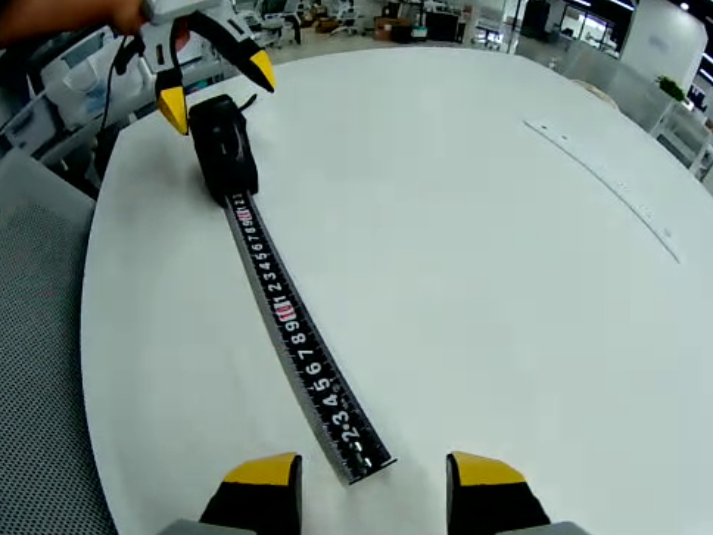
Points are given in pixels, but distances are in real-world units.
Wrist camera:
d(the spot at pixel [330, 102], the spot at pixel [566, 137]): 0.346 meters
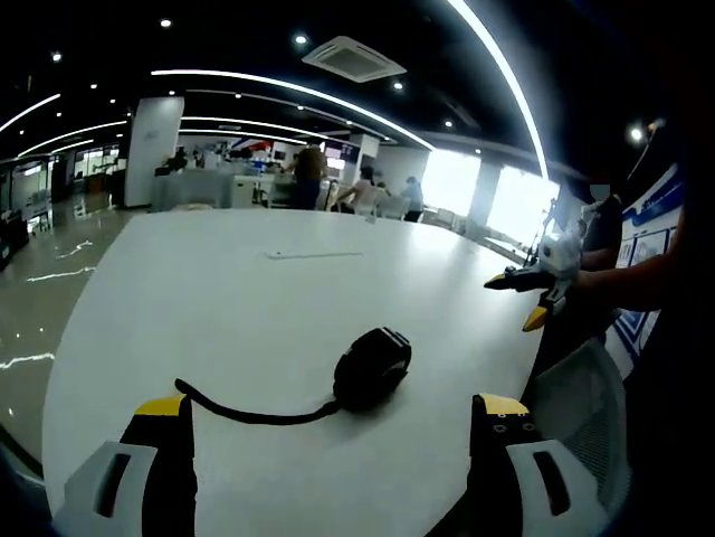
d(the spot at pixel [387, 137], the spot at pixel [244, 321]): 7.164 meters
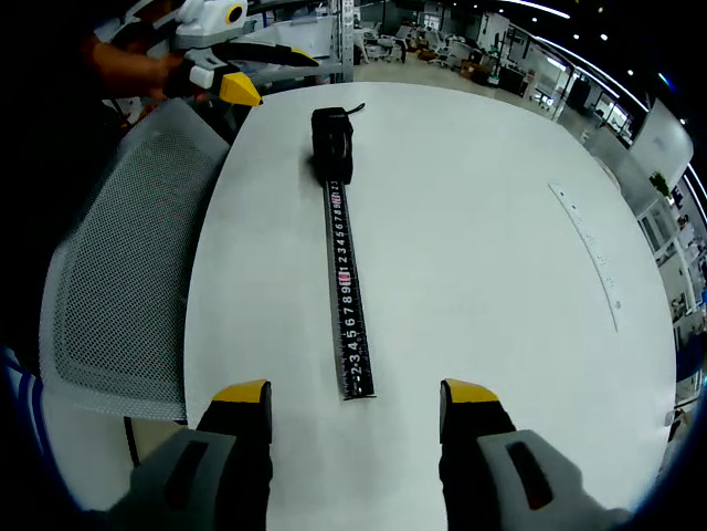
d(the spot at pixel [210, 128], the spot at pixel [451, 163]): 0.413 meters
